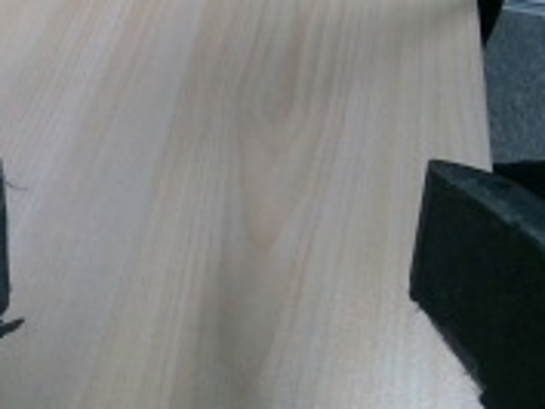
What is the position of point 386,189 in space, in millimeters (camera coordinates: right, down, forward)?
(35, -5, 223)

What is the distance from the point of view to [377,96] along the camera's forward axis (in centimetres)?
24.7

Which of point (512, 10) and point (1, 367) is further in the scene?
point (512, 10)

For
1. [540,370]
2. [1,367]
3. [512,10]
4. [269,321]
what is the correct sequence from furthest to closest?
[512,10], [269,321], [1,367], [540,370]

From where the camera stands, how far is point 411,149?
0.23 meters

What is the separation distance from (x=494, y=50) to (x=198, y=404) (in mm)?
1201

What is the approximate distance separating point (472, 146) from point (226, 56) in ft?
0.30

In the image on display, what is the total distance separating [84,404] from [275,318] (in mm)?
57

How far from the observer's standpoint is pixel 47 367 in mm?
172

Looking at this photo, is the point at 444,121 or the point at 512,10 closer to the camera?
the point at 444,121

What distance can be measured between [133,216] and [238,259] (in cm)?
3.5

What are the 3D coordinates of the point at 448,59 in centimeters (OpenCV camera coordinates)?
(6.4, -5.5, 26.3)

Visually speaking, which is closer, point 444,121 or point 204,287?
point 204,287

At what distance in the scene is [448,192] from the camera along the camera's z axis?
0.10 metres

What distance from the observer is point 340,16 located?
270 millimetres

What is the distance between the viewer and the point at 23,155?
0.689 feet

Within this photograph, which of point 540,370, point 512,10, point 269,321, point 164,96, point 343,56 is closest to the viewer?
point 540,370

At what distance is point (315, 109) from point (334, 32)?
43 millimetres

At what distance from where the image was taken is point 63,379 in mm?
171

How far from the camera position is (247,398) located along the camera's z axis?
177 mm

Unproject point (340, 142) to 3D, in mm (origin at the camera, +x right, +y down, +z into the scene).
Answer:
(22, -21, 232)

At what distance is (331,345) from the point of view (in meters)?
0.19

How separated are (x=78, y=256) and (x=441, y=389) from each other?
4.14 inches
